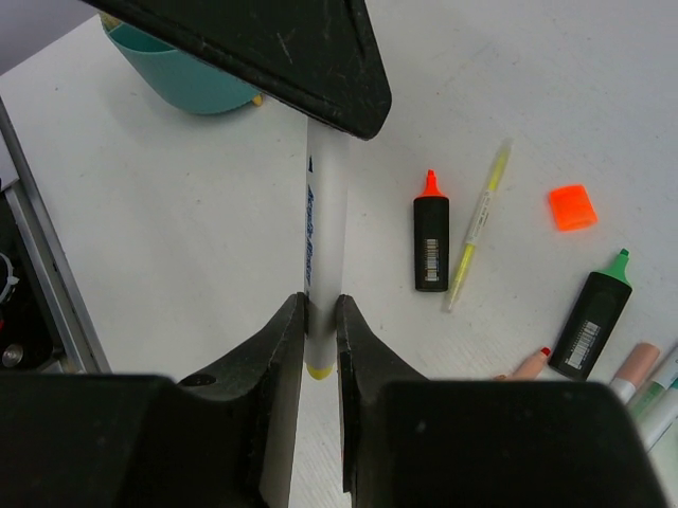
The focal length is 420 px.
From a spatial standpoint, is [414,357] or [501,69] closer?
[414,357]

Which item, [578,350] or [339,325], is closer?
[339,325]

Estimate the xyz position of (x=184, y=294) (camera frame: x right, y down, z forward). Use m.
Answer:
(-0.131, 0.029, 0.351)

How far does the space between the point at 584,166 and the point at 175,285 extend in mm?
349

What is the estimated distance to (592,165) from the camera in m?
0.324

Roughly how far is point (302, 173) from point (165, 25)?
0.294 meters

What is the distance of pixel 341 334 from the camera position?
0.355ft

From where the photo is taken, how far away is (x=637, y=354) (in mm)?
268

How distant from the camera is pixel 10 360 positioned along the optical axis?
35.3 centimetres

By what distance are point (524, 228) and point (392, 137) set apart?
0.448 feet

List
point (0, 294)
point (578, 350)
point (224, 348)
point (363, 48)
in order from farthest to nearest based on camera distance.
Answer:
1. point (0, 294)
2. point (224, 348)
3. point (578, 350)
4. point (363, 48)

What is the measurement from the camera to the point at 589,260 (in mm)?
299

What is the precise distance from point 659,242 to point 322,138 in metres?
0.292

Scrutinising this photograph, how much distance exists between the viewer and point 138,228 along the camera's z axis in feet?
1.260

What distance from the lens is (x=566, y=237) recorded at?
0.308 meters

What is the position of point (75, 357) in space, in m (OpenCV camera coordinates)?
(-0.226, 0.083, 0.352)

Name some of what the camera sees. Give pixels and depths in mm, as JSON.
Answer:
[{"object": "teal tub", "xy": [185, 69], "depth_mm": 336}, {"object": "white marker", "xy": [320, 234], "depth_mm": 135}]

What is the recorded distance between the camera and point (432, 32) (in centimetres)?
39.9
